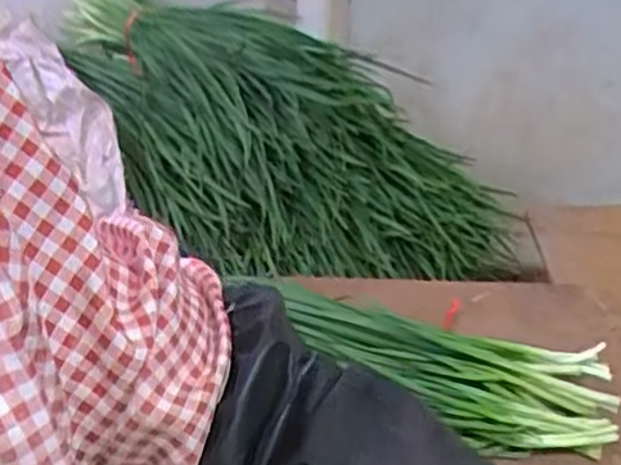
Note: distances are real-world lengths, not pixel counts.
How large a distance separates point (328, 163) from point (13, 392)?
2.320 ft

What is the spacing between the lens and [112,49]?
1.039m

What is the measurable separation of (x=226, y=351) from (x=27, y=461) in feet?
0.343

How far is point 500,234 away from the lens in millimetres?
1010

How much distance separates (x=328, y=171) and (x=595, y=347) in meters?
0.361

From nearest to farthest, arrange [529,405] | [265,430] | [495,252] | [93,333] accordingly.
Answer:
1. [93,333]
2. [265,430]
3. [529,405]
4. [495,252]

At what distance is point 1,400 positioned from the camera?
200 mm

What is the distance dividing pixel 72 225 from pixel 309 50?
2.495 ft

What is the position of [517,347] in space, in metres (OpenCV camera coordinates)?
(0.191, 0.106, 0.697)

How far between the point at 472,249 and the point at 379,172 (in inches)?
7.02

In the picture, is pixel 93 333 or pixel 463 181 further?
pixel 463 181

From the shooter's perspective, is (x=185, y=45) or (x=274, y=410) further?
(x=185, y=45)

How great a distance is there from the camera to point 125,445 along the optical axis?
276 mm

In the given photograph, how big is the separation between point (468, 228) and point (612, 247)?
237mm

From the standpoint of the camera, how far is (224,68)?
908 millimetres

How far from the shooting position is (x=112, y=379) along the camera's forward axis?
0.810ft

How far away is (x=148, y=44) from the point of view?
100.2 centimetres

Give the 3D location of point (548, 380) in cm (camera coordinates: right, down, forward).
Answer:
(20.4, 12.8, 65.0)

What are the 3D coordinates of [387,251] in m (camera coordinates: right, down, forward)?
(0.094, 0.023, 0.927)

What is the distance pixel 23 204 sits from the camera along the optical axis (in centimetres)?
23.5

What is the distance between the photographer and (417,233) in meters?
0.931

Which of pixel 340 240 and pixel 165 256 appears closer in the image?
pixel 165 256

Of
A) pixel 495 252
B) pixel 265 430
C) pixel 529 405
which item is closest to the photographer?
pixel 265 430
